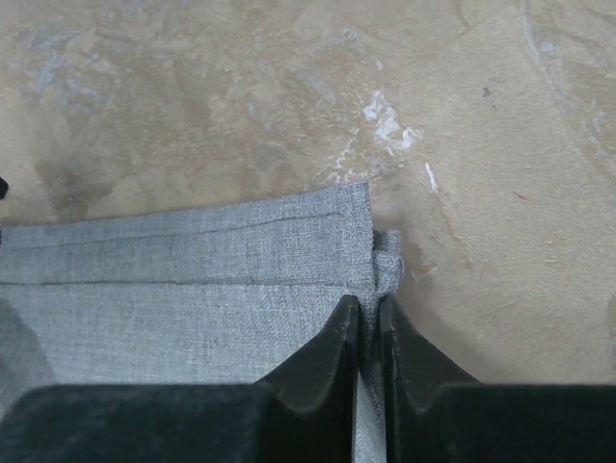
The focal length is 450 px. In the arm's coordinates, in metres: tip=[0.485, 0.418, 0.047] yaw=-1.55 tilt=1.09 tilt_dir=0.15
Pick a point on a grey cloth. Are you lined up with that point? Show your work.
Grey cloth: at (177, 297)
Spot straight below the gripper: (385, 308)
Offset right in the image: about -0.092 m
Offset up in the image: about 0.007 m
Image right, in the arm's axes = (cos(yaw), sin(yaw)) = (cos(-1.55), sin(-1.55)) = (0.021, -1.000)
Image up, in the arm's axes = (-sin(yaw), cos(yaw)) = (1.000, 0.021)
Move = offset right * image right + offset up * image up = -0.092 * (0.021, -1.000) + 0.007 * (1.000, 0.021) = (0.005, 0.092) m
Goal = tip + move = (0.485, 0.418) + (0.005, 0.092) = (0.490, 0.510) m
Length of the move = sqrt(0.005^2 + 0.092^2) = 0.092 m
Lined up (within 0.02 m)? 0.092 >= 0.02, so no
